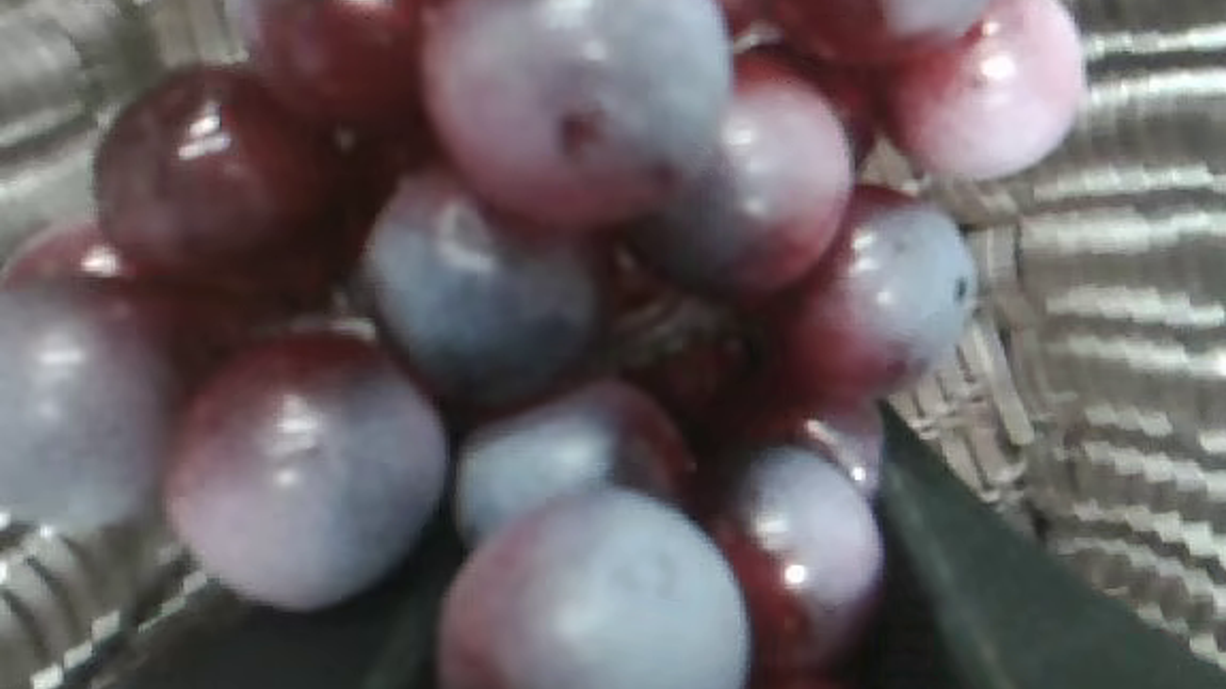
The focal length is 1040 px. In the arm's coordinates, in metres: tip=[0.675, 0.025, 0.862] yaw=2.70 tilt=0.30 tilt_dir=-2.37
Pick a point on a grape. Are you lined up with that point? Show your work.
Grape: pixel (557, 250)
Going straight down, the gripper lands at: (676, 473)
Gap right in the image ≈ -0.015 m
Gap up in the image ≈ 0.031 m
Image right, in the arm's axes = (cos(yaw), sin(yaw)) = (cos(2.70), sin(2.70)) = (-0.904, 0.427)
Image up, in the arm's axes = (-sin(yaw), cos(yaw)) = (-0.427, -0.904)
Move = gap right · image right + gap up · image up = -0.015 · (-0.904, 0.427) + 0.031 · (-0.427, -0.904) = (0.000, -0.034) m
New position = tip + move = (0.675, 0.025) + (0.000, -0.034) = (0.675, -0.009) m
Distance to move = √(0.000² + (-0.034)²) = 0.034 m
Lined up (within 0.02 m)? 0.034 ≥ 0.02, so no
